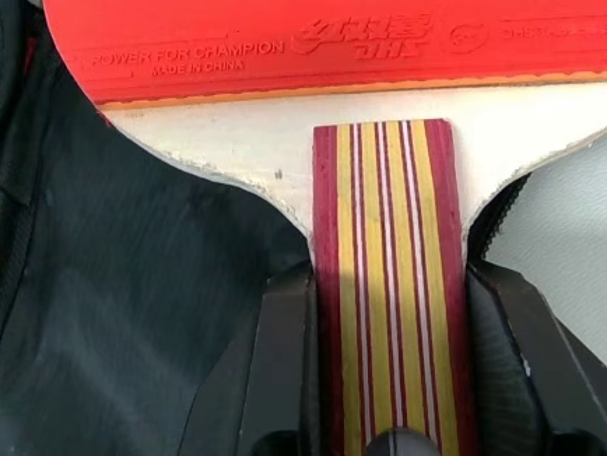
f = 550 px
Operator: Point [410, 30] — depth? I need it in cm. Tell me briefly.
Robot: That's 10.4 centimetres.
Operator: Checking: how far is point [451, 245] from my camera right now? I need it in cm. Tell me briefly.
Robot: Point [451, 245] sits about 8.4 centimetres away.
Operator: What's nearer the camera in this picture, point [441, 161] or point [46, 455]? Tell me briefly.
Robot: Point [441, 161] sits closer.
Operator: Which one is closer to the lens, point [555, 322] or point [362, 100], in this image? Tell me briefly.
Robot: Point [555, 322] is nearer.
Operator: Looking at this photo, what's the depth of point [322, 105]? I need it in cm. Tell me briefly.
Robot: Around 10.4 centimetres.
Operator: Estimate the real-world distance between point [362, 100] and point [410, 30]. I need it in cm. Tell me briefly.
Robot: Estimated: 1.6 centimetres.
